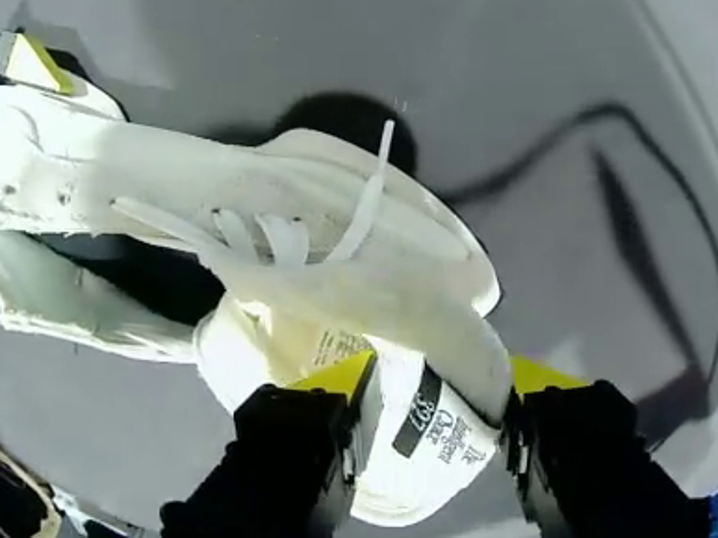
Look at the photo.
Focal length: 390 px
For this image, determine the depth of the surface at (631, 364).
Depth: 24.1 centimeters.
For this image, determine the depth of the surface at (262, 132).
Depth: 17.7 centimeters.
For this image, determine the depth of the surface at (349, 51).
Depth: 16.4 centimeters.
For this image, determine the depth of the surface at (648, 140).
Depth: 18.1 centimeters.
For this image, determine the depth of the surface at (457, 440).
Depth: 9.9 centimeters.
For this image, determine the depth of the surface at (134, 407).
Depth: 23.3 centimeters.
